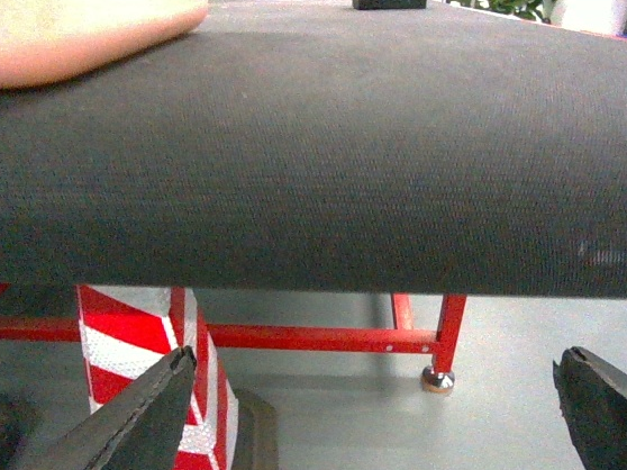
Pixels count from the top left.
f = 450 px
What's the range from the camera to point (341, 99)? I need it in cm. About 20.6 centimetres.
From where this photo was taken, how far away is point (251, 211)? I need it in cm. About 16.3 centimetres.
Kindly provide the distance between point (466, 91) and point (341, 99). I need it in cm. About 6.6 centimetres.
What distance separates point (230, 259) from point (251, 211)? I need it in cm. About 2.0 centimetres.
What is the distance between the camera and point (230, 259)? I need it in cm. About 16.7 centimetres.
